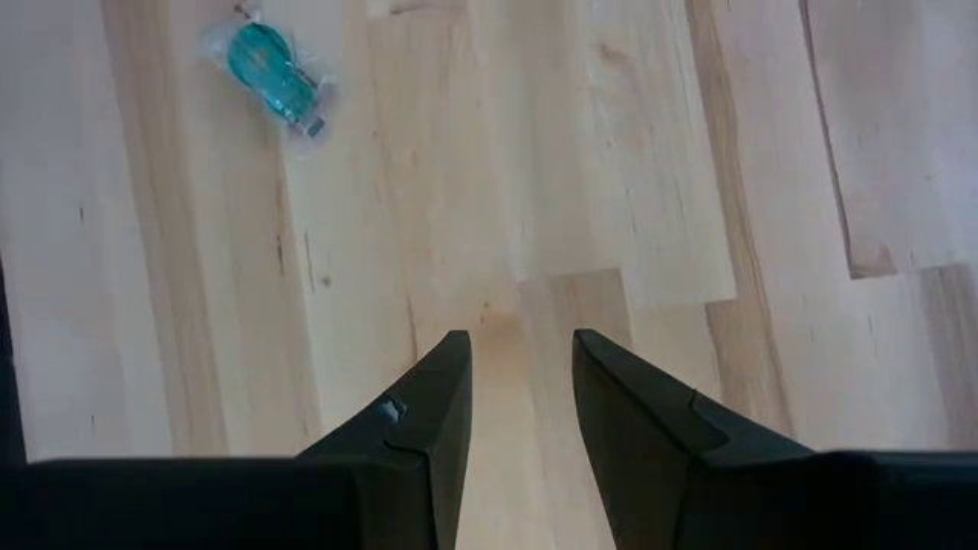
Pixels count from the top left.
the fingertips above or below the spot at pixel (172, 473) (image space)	above
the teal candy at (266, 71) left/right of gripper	left
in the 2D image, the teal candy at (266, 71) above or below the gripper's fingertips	above
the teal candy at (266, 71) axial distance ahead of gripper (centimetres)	13
